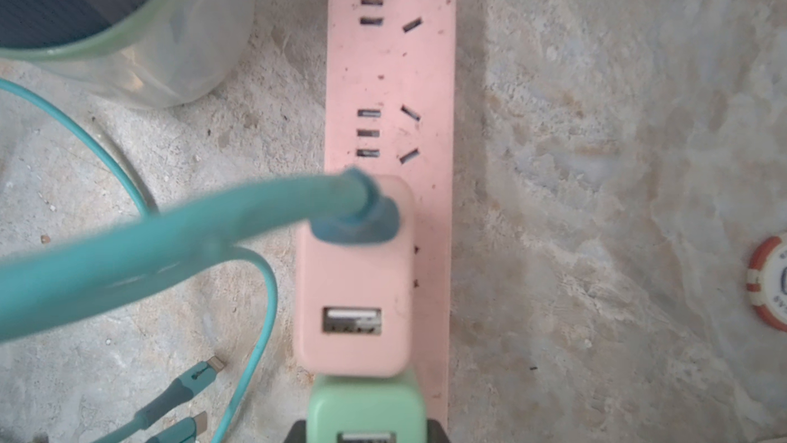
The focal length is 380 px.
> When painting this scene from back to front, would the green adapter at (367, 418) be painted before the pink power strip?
No
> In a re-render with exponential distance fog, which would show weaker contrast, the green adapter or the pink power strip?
The pink power strip
